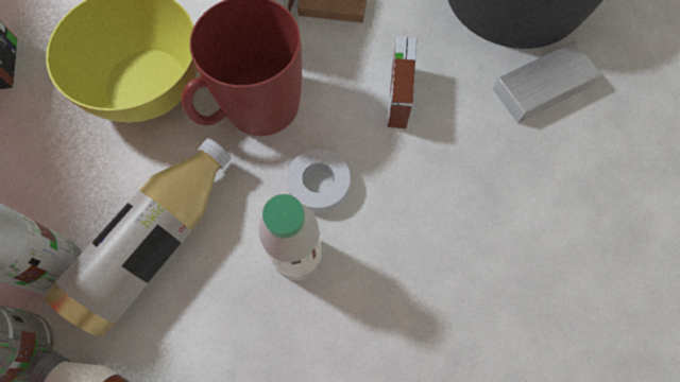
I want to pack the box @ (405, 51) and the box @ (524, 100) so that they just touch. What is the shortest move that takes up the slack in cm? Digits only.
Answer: 9.0
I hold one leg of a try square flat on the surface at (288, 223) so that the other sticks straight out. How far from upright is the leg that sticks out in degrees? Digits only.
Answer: 0
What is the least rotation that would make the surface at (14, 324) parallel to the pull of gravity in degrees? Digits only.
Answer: 0
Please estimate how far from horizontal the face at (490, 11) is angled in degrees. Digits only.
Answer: 85
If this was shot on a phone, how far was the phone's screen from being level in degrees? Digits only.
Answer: 21
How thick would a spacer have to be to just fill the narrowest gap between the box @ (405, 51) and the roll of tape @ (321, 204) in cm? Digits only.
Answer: 6.5
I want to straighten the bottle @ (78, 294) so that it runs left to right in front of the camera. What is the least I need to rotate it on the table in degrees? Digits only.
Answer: 55
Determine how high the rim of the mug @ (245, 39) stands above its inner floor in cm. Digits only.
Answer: 10.2
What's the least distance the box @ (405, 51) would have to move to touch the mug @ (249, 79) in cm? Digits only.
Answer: 8.9
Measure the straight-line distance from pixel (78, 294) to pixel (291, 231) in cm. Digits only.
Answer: 19.5
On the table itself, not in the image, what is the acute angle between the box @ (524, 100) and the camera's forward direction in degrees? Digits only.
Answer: 62
